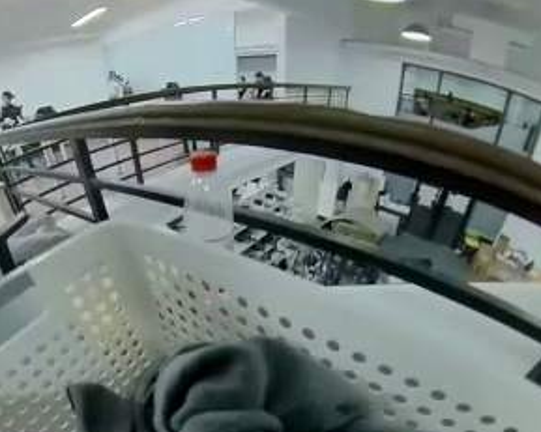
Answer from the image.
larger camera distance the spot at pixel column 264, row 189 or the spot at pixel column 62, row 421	The spot at pixel column 264, row 189.
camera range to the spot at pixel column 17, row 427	13 centimetres.
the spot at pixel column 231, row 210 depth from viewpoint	37 centimetres.
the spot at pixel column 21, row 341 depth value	15 centimetres.
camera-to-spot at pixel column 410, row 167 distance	42 centimetres.
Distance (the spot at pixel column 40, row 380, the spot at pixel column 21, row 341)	4 centimetres.
